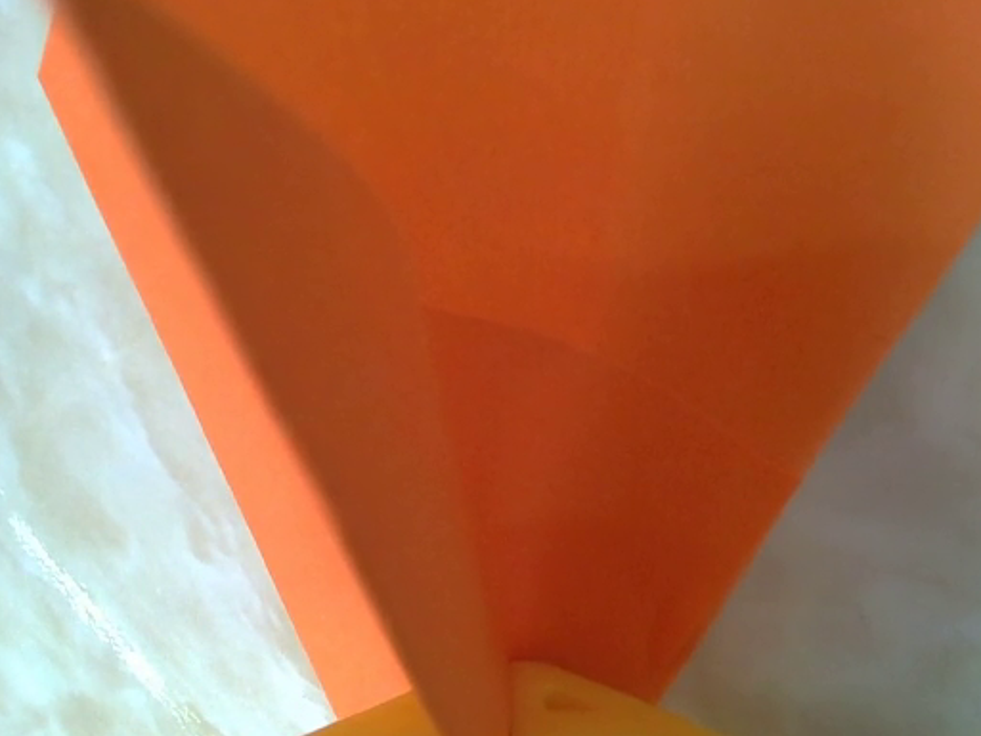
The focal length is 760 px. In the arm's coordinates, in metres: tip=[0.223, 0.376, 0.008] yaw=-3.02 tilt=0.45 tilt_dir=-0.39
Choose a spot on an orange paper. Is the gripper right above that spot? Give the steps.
Orange paper: at (566, 234)
Spot straight below the gripper: (515, 698)
Gap right in the picture ~ 0.006 m
Gap up in the picture ~ 0.057 m
Picture right, in the arm's axes = (cos(yaw), sin(yaw)) = (cos(-3.02), sin(-3.02)) = (-0.993, -0.121)
Picture up, in the arm's axes = (-sin(yaw), cos(yaw)) = (0.121, -0.993)
Move = gap right * picture right + gap up * picture up = 0.006 * (-0.993, -0.121) + 0.057 * (0.121, -0.993) = (0.001, -0.057) m
New position = tip + move = (0.223, 0.376) + (0.001, -0.057) = (0.224, 0.319) m
Distance to move = sqrt(0.001**2 + (-0.057)**2) = 0.057 m
Lined up (within 0.02 m)? 0.057 >= 0.02, so no
